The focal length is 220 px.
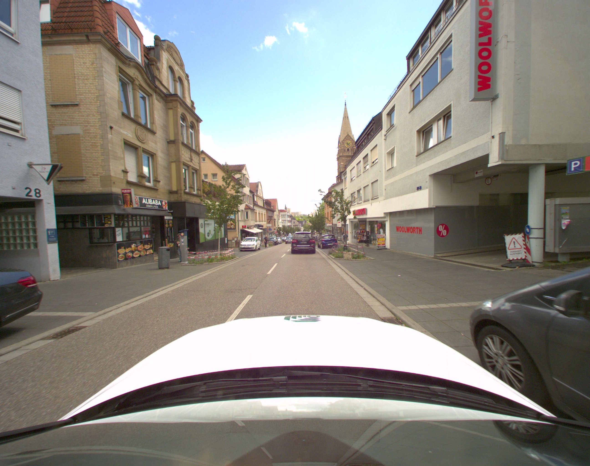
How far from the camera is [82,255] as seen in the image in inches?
411

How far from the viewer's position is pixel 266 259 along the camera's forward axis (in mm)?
13844

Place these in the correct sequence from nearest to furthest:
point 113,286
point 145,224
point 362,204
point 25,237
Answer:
point 113,286
point 25,237
point 145,224
point 362,204

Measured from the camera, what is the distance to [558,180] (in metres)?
11.5

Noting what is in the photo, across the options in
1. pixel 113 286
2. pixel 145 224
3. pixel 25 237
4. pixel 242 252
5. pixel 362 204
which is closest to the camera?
pixel 113 286

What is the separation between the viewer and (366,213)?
21035 mm

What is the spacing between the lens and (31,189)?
7319mm

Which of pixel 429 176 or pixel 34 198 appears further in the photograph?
pixel 429 176

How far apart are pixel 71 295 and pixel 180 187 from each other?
34.4 ft

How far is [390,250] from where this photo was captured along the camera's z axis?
604 inches

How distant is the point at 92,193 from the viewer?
1036 centimetres

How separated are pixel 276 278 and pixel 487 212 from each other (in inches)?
450

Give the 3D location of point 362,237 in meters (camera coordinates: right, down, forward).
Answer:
(7.14, 0.68, 24.96)

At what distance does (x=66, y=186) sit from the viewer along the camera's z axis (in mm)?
10316

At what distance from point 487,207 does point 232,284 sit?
42.3ft

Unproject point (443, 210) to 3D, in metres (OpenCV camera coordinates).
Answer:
(7.29, -1.07, 11.15)

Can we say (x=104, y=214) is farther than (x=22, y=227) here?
Yes

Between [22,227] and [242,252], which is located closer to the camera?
[22,227]

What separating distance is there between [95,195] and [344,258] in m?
12.8

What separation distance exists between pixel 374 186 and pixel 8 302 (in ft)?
64.8

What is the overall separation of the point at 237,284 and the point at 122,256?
7754 mm

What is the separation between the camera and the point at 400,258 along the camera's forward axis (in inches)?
447

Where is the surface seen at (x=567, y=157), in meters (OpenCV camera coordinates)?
(8.80, -2.41, 7.24)
